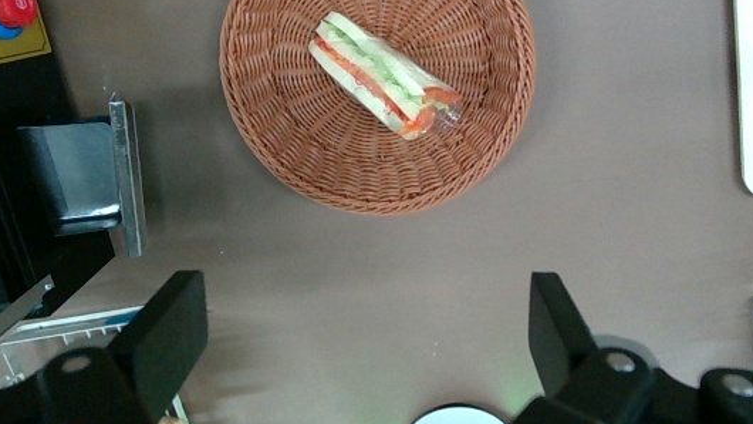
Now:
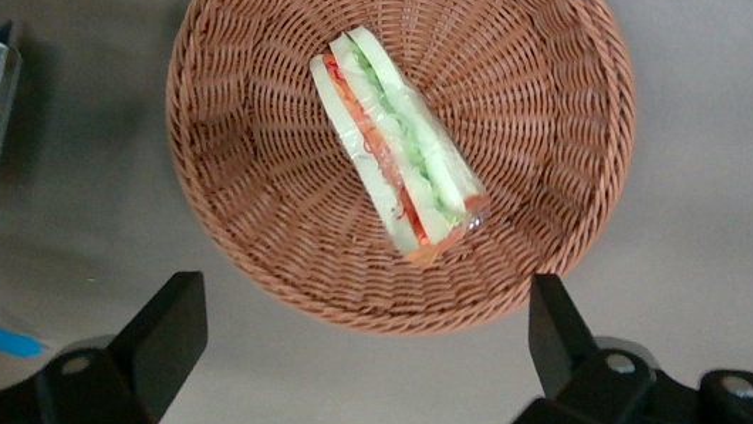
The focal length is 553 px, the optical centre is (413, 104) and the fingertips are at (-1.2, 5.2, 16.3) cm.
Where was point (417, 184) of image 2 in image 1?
[392, 90]
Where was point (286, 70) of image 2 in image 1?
[295, 59]
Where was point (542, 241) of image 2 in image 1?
[502, 108]
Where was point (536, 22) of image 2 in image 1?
out of view
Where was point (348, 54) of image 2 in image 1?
[329, 32]
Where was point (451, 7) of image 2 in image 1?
out of view
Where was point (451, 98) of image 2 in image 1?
[407, 37]
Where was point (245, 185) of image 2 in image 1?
[297, 145]
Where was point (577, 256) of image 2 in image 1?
[525, 109]
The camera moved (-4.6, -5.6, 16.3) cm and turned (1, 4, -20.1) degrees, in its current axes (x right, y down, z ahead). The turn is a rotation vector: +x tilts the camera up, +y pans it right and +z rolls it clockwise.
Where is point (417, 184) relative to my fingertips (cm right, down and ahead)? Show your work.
Same point in image 1: (392, 90)
Lens distortion: small
Without the rotation = (392, 90) rotated by (-1, -4, 20.1) degrees = (358, 86)
Disparity in y = 86 - 184 = -98 px
Pixels from centre = 86 - 104 = -18 px
Depth = (focal length · move down - pixels from centre · move ahead) / disparity = (553 · (-5.6) - (-18) · 16.3) / (-98) = (-3096.8 - (-293.4)) / (-98) = -2803.4 / (-98) = 28.6 cm
Right of the camera = (x - centre x) · depth / focal length = (417 - 413) · 28.6 / 553 = 0.2 cm
Down from the camera = (y - centre y) · depth / focal length = (184 - 104) · 28.6 / 553 = 4.1 cm
Offset = (right, down, depth) - fingertips = (0.2, 4.1, 28.6) - (-1.2, 5.2, 16.3) = (1.4, -1.1, 12.3) cm
Is that point where the fingertips would close? no
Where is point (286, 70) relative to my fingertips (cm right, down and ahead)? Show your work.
Same point in image 1: (295, 59)
Lens distortion: small
Without the rotation = (295, 59) rotated by (-1, -4, 20.1) degrees = (277, 23)
Disparity in y = 23 - 70 = -47 px
Pixels from centre = 23 - 104 = -81 px
Depth = (focal length · move down - pixels from centre · move ahead) / disparity = (553 · (-5.6) - (-81) · 16.3) / (-47) = (-3096.8 - (-1320.3)) / (-47) = -1776.5 / (-47) = 37.8 cm
Right of the camera = (x - centre x) · depth / focal length = (286 - 413) · 37.8 / 553 = -8.7 cm
Down from the camera = (y - centre y) · depth / focal length = (70 - 104) · 37.8 / 553 = -2.3 cm
Offset = (right, down, depth) - fingertips = (-8.7, -2.3, 37.8) - (-1.2, 5.2, 16.3) = (-7.5, -7.5, 21.5) cm
Is that point where the fingertips would close? no
